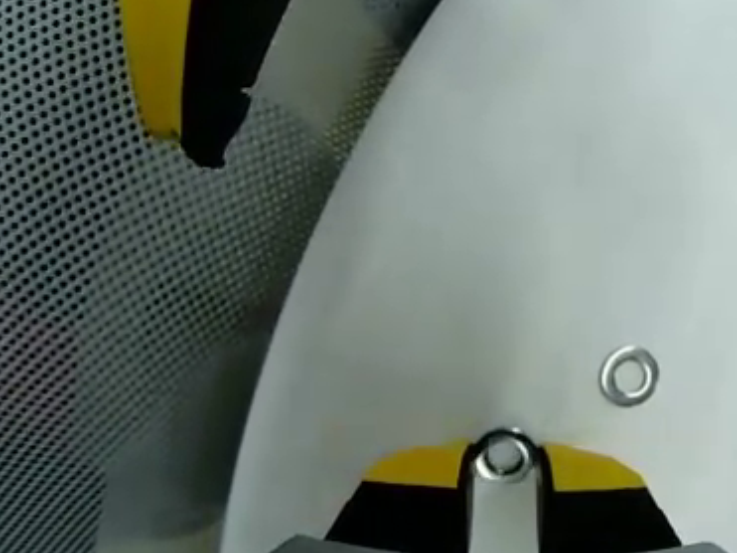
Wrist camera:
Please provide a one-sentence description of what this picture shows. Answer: A gripper with yellow and black markings is positioned over a pale, curved-edged surface with small silver rings in view, beside a grey area patterned with dark dots.
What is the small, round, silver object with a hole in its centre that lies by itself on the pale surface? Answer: A metal ring, resembling a washer.
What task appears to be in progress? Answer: Apparently handling small metal rings.
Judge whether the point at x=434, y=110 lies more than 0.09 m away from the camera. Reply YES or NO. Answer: YES
